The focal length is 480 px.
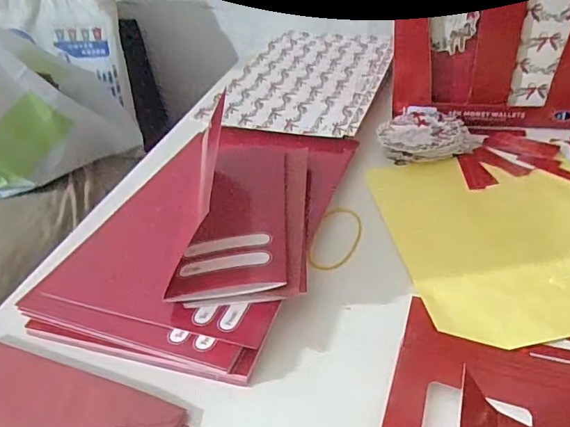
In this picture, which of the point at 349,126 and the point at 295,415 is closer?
the point at 295,415

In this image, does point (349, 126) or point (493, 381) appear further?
point (349, 126)

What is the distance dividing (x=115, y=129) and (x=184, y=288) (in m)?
0.514

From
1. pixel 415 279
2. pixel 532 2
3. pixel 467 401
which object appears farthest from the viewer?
pixel 532 2

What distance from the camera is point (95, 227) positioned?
1.418 ft

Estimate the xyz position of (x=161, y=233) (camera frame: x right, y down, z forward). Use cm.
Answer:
(-10.5, 1.7, 41.8)

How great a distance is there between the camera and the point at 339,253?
0.386 m

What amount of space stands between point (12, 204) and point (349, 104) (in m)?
0.484

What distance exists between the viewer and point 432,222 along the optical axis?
0.403m

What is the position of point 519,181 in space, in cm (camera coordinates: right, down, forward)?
(21.6, -2.9, 42.8)

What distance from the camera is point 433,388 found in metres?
0.274

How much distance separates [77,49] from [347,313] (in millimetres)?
641

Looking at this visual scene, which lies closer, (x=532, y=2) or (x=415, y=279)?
(x=415, y=279)

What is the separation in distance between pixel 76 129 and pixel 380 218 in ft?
1.590

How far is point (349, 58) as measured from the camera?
0.632 m

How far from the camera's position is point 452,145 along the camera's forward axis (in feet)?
1.508

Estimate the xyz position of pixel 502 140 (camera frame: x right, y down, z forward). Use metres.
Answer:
(0.227, -0.077, 0.487)

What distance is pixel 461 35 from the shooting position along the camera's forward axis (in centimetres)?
46.2

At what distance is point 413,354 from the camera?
30.0 centimetres

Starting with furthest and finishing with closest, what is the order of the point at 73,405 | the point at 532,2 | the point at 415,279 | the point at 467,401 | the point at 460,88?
1. the point at 460,88
2. the point at 532,2
3. the point at 415,279
4. the point at 73,405
5. the point at 467,401

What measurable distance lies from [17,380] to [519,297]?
1.117ft

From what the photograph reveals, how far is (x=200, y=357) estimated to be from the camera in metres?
0.314

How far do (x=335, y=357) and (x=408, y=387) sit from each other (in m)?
0.054
